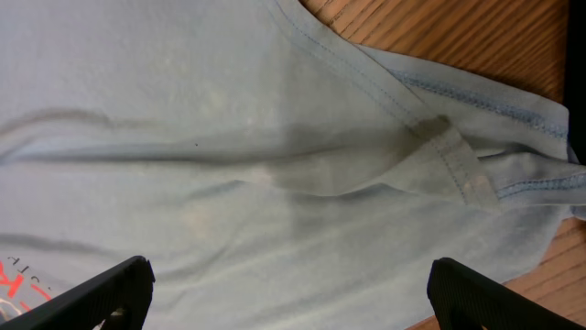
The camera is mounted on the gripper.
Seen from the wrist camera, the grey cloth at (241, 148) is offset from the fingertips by 3 cm left.
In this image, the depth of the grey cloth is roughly 20 cm.
